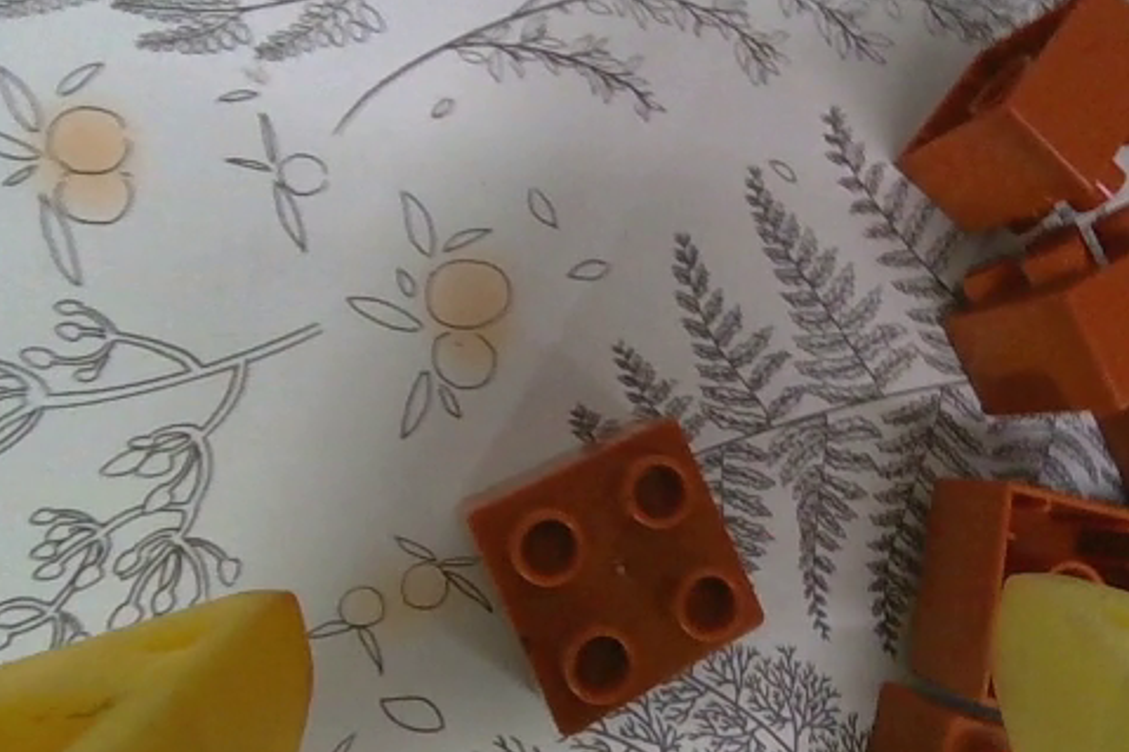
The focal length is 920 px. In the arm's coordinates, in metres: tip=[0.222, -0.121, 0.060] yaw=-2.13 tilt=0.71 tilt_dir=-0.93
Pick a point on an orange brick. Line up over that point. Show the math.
Orange brick: pixel (613, 571)
Where the gripper would land: (582, 595)
Error right in the image ≈ 0.004 m
Error up in the image ≈ 0.003 m
Image right, in the arm's axes = (cos(yaw), sin(yaw)) = (cos(-2.13), sin(-2.13)) = (-0.531, -0.848)
Image up, in the arm's axes = (-sin(yaw), cos(yaw)) = (0.848, -0.531)
Move = error right * image right + error up * image up = 0.004 * (-0.531, -0.848) + 0.003 * (0.848, -0.531) = (0.000, -0.005) m
New position = tip + move = (0.222, -0.121) + (0.000, -0.005) = (0.222, -0.126) m
Distance to move = sqrt(0.000^2 + (-0.005)^2) = 0.005 m
Lined up already (within 0.02 m)? 0.005 < 0.02, so yes
